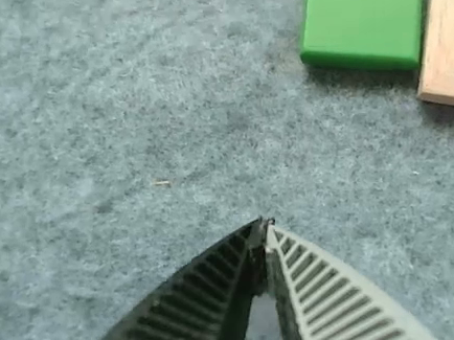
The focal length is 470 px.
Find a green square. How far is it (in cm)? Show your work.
Position in the image: (362, 22)
Endpoints: (306, 5), (420, 10)
Size in pixels = √((420 - 306)² + (10 - 5)²) = 114 px
Physical size ≈ 3.4 cm
Depth = focal length × physical size / size in pixels = 470 × 3.4 / 114 = 14.0 cm
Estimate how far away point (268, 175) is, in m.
0.148
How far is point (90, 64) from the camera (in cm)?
15.9
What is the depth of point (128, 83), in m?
0.156
